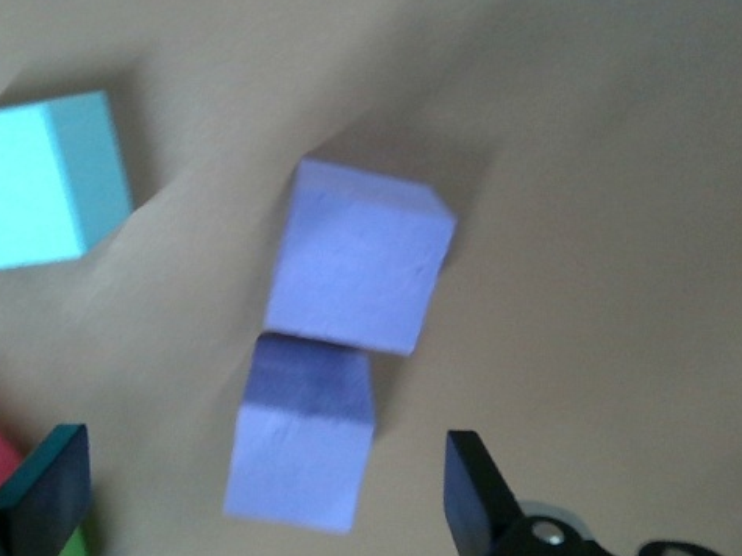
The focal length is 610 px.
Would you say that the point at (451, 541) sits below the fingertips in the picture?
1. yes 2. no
1
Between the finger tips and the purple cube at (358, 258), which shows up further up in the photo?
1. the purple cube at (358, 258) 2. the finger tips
1
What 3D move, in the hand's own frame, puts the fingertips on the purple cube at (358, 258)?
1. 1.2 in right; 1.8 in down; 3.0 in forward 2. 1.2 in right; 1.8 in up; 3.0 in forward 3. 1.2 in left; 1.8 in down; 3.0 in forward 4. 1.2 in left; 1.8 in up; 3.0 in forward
2
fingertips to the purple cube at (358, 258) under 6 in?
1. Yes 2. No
1
